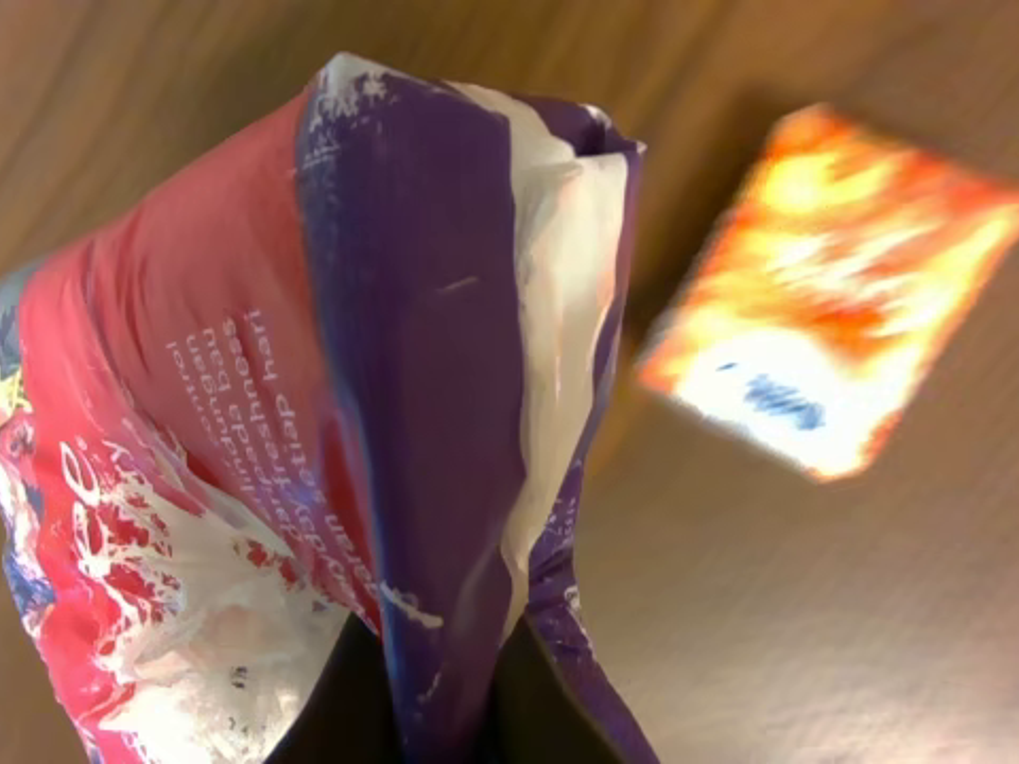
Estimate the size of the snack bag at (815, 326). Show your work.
Physical size: about 7.5 cm
Edge pixels: (749, 439), (918, 152)
Size in the image = sqrt((918 - 749)^2 + (439 - 152)^2) = 333 px
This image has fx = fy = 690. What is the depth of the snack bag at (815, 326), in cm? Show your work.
Distance = focal length * physical size / size in the image = 690 * 7.5 / 333 = 15.5 cm
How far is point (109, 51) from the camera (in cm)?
25.2
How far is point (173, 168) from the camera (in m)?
0.245
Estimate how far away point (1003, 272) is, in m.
0.174
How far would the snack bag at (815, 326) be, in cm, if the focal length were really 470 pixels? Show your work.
Distance = focal length * physical size / size in the image = 470 * 7.5 / 333 = 10.6 cm
